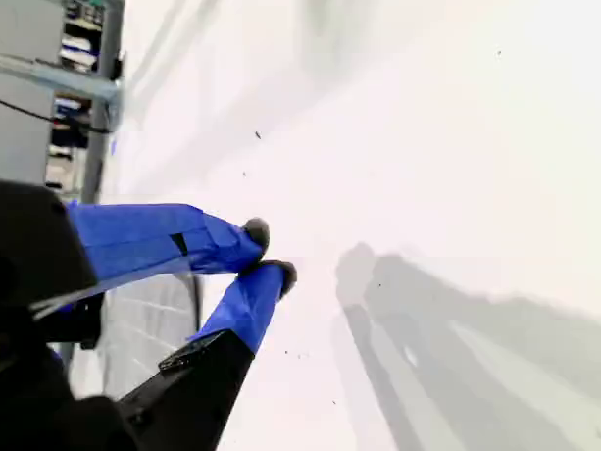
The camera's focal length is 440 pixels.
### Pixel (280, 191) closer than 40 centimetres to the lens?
yes

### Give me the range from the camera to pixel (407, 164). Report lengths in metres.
The depth is 0.135 metres.

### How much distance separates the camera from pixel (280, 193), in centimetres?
Roughly 20.0 centimetres from the viewpoint.

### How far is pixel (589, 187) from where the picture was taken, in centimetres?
About 9.0 centimetres.

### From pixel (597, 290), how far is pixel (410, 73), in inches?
About 3.2 inches apart.

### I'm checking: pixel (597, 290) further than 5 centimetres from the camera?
yes

